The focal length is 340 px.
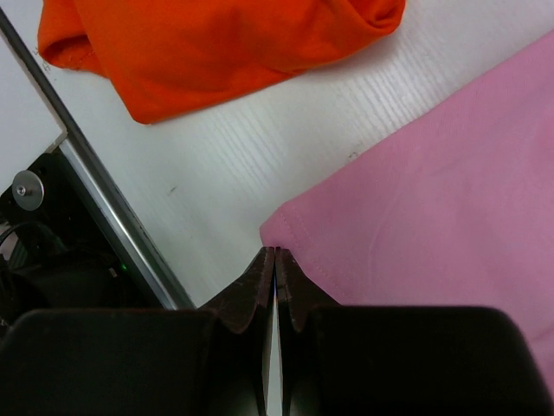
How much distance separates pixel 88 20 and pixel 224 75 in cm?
8.5

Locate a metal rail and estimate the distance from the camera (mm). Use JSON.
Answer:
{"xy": [104, 198], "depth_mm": 240}

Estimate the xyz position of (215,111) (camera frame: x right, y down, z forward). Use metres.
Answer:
(-0.036, -0.059, 0.212)

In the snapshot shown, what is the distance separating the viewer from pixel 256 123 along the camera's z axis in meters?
0.21

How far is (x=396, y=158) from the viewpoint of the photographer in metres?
0.18

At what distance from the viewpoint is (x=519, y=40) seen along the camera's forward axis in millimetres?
166

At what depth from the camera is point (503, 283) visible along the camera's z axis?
0.17m

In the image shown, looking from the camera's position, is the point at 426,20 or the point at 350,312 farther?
the point at 426,20

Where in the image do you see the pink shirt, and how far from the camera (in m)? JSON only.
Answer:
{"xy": [434, 191], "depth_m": 0.180}

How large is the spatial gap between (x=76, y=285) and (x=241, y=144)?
131mm

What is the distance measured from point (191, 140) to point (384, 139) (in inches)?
4.65

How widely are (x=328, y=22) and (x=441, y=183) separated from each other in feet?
0.32

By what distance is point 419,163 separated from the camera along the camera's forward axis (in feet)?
0.59

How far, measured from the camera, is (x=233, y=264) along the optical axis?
22.4 cm

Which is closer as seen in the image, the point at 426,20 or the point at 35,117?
the point at 426,20

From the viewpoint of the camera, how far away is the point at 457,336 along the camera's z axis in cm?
3.1

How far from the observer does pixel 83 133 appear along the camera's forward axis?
0.24 meters

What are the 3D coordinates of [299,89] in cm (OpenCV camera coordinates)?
(1.5, -6.8, 19.7)

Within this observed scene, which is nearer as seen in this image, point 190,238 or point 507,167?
point 507,167
